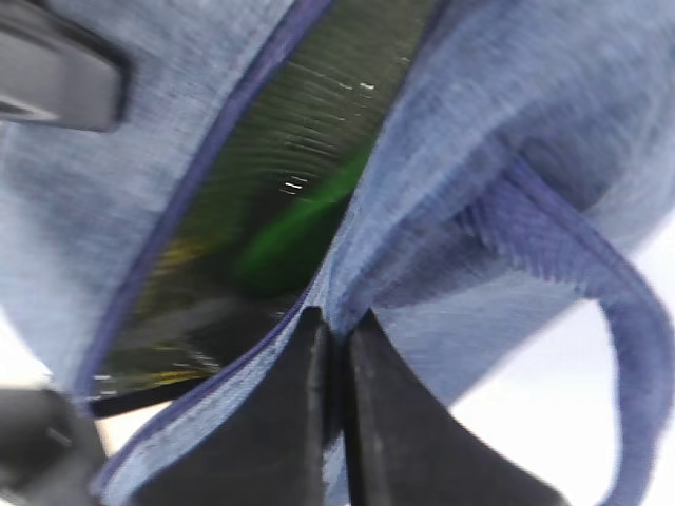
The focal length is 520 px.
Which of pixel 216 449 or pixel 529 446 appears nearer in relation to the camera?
pixel 216 449

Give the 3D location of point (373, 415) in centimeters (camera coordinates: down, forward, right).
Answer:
(2.7, 7.7, 0.5)

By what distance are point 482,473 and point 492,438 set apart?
0.767 ft

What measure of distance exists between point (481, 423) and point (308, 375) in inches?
8.64

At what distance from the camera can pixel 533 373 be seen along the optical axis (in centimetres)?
26.3

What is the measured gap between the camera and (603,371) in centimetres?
24.1

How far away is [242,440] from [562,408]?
8.82 inches

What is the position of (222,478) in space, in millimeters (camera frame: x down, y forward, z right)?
(29, 61, -14)

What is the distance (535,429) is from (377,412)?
0.214 metres

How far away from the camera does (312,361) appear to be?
0.306ft

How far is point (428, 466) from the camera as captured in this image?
0.207ft

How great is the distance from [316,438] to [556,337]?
0.710ft

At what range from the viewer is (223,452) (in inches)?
2.65

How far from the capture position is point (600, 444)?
23.7cm

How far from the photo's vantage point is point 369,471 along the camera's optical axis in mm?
63

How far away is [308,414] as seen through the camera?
0.077 metres

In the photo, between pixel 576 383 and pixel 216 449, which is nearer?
pixel 216 449

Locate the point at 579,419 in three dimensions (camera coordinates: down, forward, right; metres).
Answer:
(0.087, 0.245, 0.112)

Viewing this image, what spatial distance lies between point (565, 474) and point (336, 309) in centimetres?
19.7

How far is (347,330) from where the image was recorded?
0.345 feet
